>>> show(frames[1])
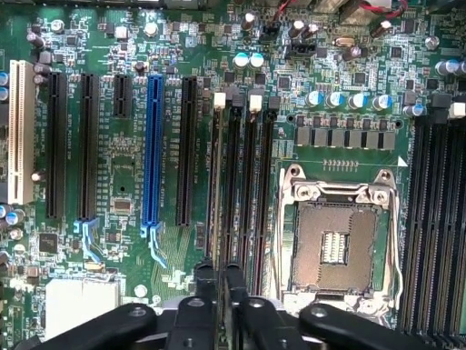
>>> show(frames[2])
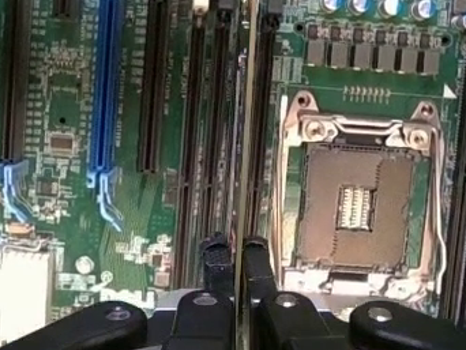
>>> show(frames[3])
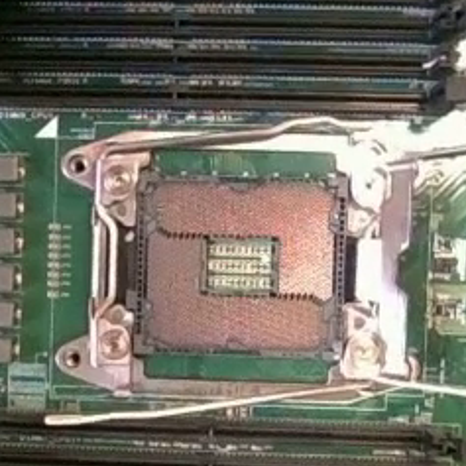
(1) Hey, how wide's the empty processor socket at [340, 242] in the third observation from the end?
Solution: 47 mm
